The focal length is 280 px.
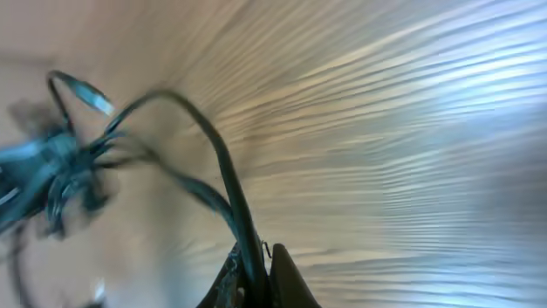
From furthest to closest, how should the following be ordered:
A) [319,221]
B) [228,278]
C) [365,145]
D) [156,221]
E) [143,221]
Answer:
[143,221] → [156,221] → [319,221] → [365,145] → [228,278]

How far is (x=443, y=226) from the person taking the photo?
0.656 feet

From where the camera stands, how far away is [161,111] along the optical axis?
436 millimetres

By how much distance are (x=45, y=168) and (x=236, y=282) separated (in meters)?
0.268

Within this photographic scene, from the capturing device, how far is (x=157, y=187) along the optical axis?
0.484 meters

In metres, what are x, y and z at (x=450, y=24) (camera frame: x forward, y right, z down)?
(0.180, 0.113, -0.082)

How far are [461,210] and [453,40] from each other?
11.2cm

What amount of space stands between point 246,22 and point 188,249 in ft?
1.122

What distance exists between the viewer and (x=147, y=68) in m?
0.448

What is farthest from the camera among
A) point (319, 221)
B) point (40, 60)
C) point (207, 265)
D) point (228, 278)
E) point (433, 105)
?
point (40, 60)

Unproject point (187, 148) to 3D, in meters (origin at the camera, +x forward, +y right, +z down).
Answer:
(0.403, -0.124, -0.007)

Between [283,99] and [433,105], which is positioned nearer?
[433,105]

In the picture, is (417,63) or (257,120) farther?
(257,120)

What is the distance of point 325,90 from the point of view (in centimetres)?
24.5

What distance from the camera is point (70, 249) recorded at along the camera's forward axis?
84.2cm

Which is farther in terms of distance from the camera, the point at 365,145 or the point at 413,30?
the point at 365,145

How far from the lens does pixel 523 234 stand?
0.564 feet

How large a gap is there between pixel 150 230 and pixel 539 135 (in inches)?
21.79

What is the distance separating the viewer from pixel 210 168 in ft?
1.224

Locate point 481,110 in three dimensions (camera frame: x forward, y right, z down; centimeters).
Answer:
(17.7, 12.9, -2.7)

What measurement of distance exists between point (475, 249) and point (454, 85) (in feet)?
0.360

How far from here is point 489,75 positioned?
6.74 inches

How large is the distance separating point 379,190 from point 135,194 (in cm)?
48.6
